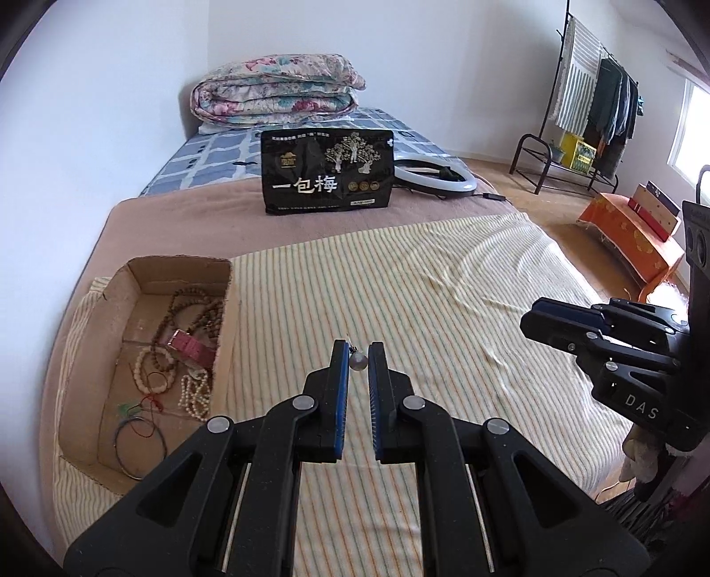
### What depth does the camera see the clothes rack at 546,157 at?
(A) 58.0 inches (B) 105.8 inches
A

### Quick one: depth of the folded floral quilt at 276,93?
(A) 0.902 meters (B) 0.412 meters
A

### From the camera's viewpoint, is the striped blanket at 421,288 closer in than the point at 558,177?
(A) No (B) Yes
B

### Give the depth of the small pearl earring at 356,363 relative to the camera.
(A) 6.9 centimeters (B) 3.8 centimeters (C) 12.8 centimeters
C

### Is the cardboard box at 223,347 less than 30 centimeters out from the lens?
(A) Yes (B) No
A

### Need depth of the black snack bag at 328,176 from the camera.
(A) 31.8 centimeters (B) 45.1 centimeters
B

